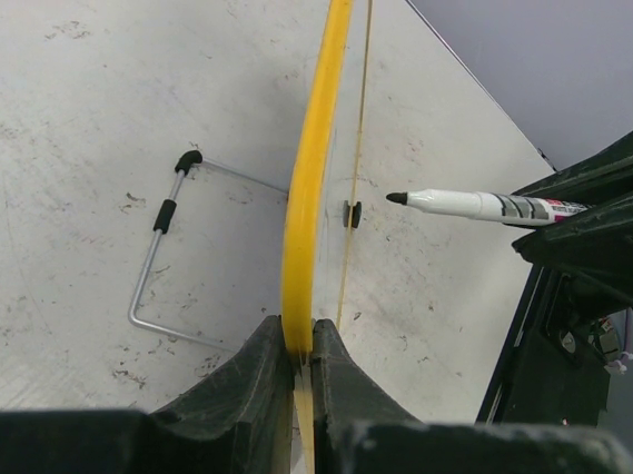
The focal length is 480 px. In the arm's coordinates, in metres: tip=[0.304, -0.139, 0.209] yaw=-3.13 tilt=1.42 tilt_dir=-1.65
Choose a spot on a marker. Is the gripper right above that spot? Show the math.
Marker: pixel (482, 206)
Going straight down, the gripper lands at: (141, 430)
Gap right in the picture ≈ 0.050 m
Gap up in the picture ≈ 0.043 m
Picture right, in the arm's axes = (cos(yaw), sin(yaw)) = (cos(-3.13), sin(-3.13)) = (-1.000, -0.012)
Picture up, in the arm's axes = (-sin(yaw), cos(yaw)) = (0.012, -1.000)
Move = gap right · picture right + gap up · picture up = 0.050 · (-1.000, -0.012) + 0.043 · (0.012, -1.000) = (-0.049, -0.044) m
New position = tip + move = (0.304, -0.139) + (-0.049, -0.044) = (0.255, -0.183) m
Distance to move = √((-0.049)² + (-0.044)²) = 0.066 m
Lined up (within 0.02 m)? 0.066 ≥ 0.02, so no
